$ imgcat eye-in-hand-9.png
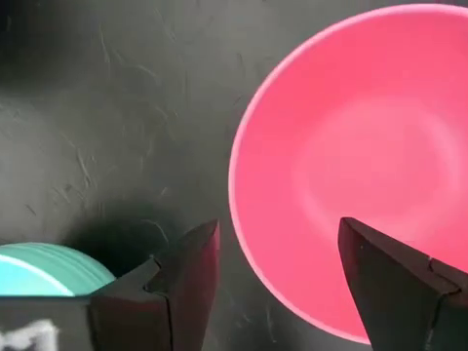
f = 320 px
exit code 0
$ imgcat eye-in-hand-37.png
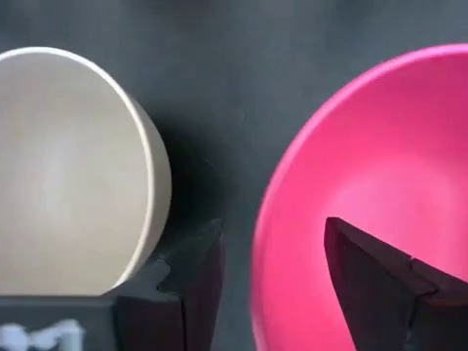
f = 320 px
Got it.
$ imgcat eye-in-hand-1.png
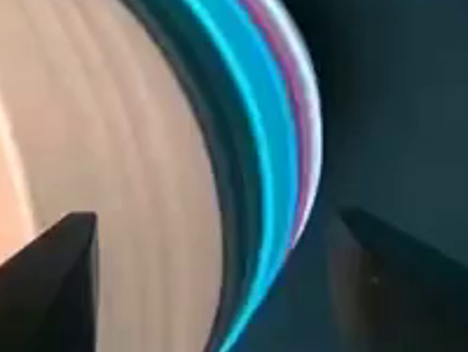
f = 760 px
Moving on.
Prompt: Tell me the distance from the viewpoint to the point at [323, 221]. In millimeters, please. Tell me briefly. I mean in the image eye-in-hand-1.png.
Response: The point at [323, 221] is at a depth of 331 mm.

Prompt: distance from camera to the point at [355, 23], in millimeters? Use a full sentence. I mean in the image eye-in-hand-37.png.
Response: Along the camera's viewing axis, the point at [355, 23] is 197 mm out.

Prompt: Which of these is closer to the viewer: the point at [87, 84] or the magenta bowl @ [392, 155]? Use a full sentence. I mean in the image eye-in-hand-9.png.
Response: Between the point at [87, 84] and the magenta bowl @ [392, 155], the lens is nearest to the magenta bowl @ [392, 155].

